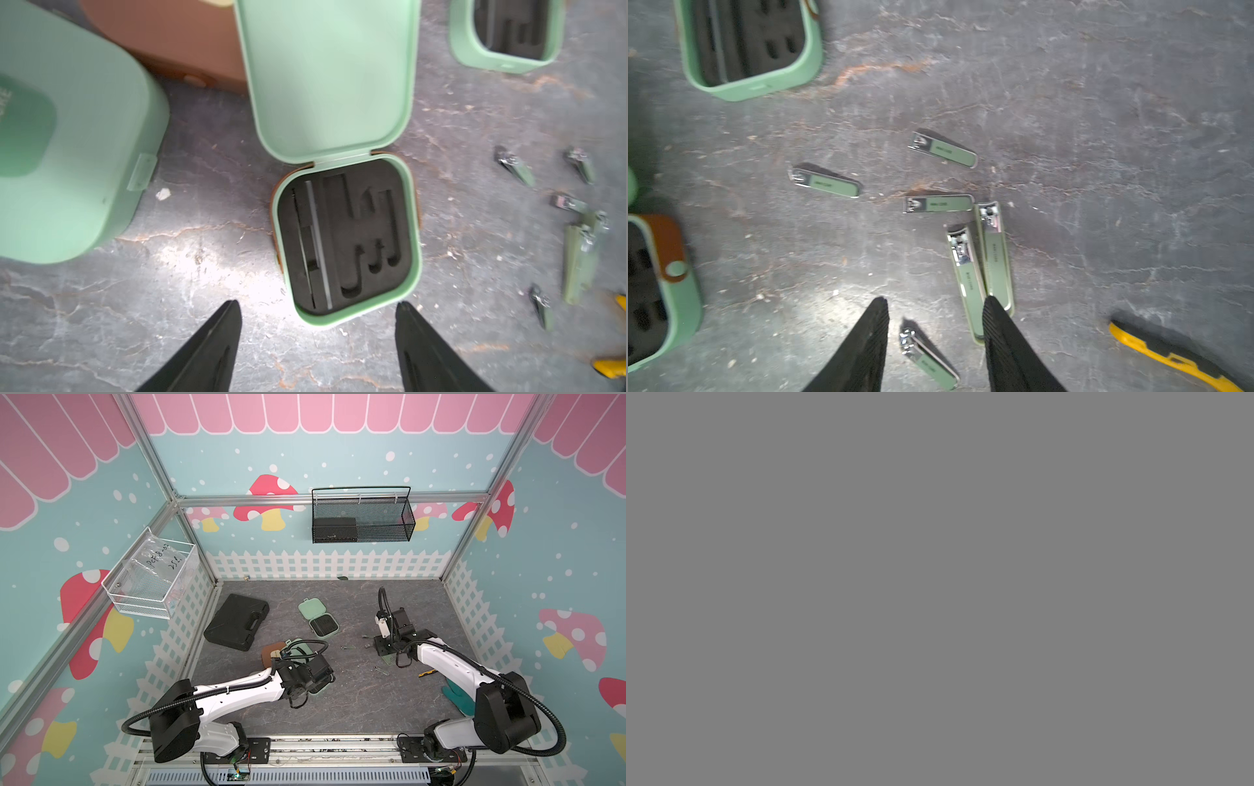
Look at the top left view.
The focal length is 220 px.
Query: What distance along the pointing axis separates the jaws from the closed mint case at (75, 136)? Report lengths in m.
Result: 0.041 meters.
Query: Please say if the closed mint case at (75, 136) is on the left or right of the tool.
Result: Left.
